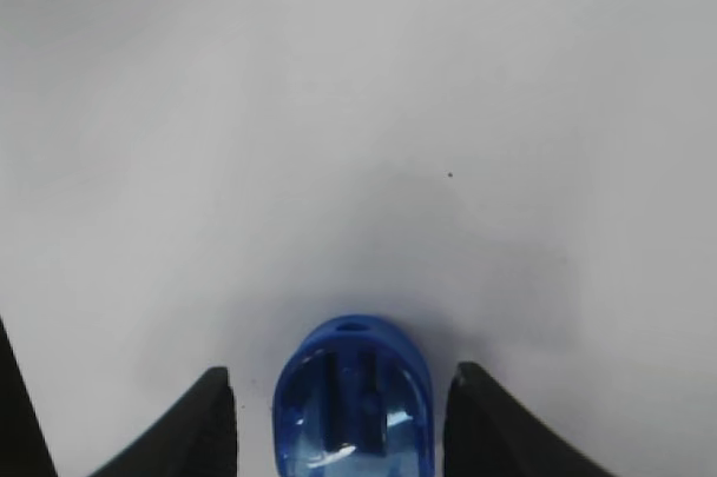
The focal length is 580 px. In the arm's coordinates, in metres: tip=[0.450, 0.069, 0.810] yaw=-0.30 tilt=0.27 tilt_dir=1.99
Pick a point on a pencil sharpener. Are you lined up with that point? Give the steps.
Pencil sharpener: pixel (354, 408)
Spot straight below the gripper: (342, 366)
Offset right in the image ≈ 0.002 m
Offset up in the image ≈ -0.011 m
Image right, in the arm's axes = (cos(yaw), sin(yaw)) = (cos(-0.30), sin(-0.30)) = (0.955, -0.296)
Image up, in the arm's axes = (-sin(yaw), cos(yaw)) = (0.296, 0.955)
Move = offset right × image right + offset up × image up = 0.002 × (0.955, -0.296) + (-0.011) × (0.296, 0.955) = (-0.001, -0.011) m
New position = tip + move = (0.450, 0.069) + (-0.001, -0.011) = (0.449, 0.058) m
Distance to move = √((-0.001)² + (-0.011)²) = 0.011 m
Lined up (within 0.02 m)? 0.011 < 0.02, so yes
